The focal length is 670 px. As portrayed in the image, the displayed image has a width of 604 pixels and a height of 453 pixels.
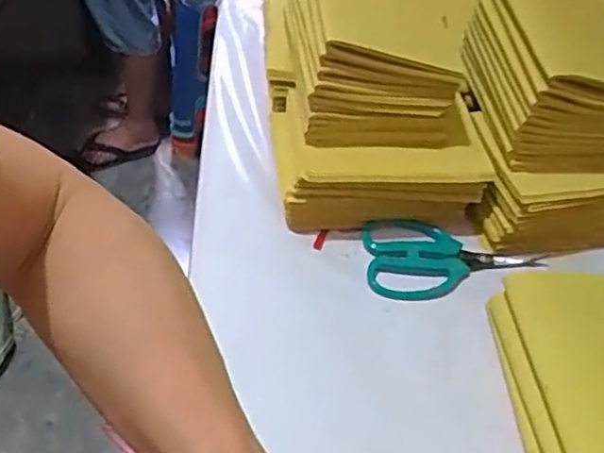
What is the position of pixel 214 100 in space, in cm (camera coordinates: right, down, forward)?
(-9.2, -13.3, 71.2)

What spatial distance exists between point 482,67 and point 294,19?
173 mm

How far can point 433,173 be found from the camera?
0.550 metres

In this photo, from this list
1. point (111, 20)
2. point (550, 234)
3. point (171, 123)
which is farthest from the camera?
point (171, 123)

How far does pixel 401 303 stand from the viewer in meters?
0.534

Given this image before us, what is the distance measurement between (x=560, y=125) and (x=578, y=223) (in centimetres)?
9.1

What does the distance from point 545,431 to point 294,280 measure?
22.3cm

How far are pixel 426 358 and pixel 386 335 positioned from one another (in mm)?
35

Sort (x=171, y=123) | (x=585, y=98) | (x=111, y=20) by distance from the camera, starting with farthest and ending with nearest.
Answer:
1. (x=171, y=123)
2. (x=111, y=20)
3. (x=585, y=98)

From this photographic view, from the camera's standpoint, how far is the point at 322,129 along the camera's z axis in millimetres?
543

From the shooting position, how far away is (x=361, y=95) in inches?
20.84

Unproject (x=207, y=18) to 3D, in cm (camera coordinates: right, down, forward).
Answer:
(-22.6, -49.7, 161.4)

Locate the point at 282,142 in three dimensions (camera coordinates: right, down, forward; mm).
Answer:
(-17, -76, 608)

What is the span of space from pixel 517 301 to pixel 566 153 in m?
0.141

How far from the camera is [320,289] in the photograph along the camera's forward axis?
545 millimetres

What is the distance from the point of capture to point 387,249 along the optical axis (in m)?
0.569

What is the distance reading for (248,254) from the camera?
1.876ft

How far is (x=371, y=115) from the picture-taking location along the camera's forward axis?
1.776 ft

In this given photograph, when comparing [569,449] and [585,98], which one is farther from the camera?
[585,98]

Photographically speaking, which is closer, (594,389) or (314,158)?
(594,389)

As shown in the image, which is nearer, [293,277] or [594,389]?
[594,389]

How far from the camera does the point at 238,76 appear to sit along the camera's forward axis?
28.83 inches

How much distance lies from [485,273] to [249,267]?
0.653 feet
